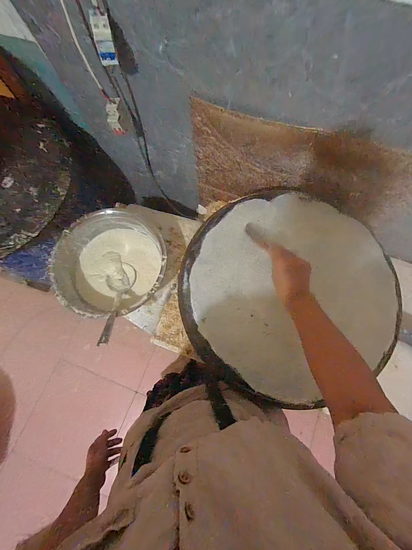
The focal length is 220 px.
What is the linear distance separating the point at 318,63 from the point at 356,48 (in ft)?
0.205

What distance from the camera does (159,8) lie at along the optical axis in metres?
0.463

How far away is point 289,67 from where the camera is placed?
46.6 centimetres

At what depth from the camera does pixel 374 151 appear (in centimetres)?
55.1

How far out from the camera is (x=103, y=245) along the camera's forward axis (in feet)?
2.880

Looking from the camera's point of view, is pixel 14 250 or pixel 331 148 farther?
pixel 14 250

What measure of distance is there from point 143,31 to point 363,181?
64.8cm

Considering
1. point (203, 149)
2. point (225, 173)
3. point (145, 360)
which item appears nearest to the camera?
point (203, 149)

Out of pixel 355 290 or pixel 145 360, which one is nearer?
pixel 355 290

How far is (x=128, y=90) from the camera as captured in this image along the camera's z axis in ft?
2.170

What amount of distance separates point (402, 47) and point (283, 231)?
36.8cm

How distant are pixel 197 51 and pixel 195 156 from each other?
31.3cm

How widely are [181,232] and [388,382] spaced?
92.9cm

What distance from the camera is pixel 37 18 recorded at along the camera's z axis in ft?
1.963

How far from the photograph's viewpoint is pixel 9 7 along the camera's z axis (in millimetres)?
611

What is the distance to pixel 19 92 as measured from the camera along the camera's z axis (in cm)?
66.1

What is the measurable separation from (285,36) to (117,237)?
0.734 metres

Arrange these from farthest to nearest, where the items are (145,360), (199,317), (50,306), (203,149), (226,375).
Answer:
(145,360) > (50,306) > (203,149) > (199,317) > (226,375)

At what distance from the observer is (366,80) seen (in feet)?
1.454

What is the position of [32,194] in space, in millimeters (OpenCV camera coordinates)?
(-546, -251, 724)

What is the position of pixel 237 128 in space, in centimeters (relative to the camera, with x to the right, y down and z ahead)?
(8.7, -40.1, 62.5)

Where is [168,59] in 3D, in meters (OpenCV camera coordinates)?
(-0.087, -0.505, 0.543)

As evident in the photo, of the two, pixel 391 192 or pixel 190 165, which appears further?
pixel 190 165
